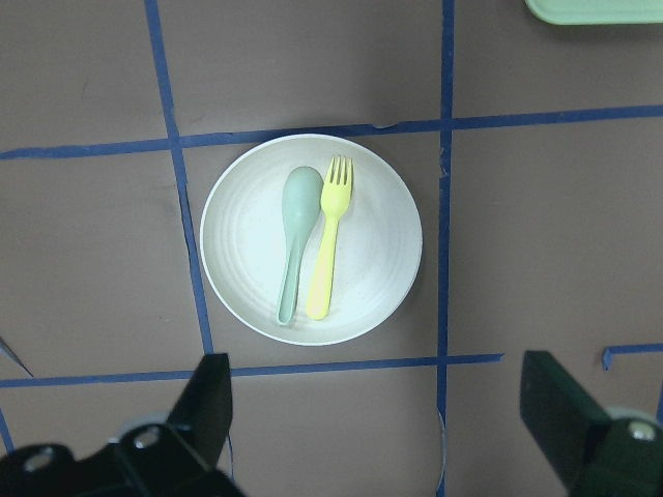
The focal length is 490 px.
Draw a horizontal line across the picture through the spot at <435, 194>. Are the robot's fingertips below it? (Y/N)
Y.
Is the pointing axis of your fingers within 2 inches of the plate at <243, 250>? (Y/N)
N.
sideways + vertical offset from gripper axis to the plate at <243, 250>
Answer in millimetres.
Left: 110 millimetres, down: 27 millimetres.
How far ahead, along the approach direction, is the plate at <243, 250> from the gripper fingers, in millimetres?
Roughly 303 millimetres.
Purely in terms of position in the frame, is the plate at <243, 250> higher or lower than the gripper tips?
Higher.
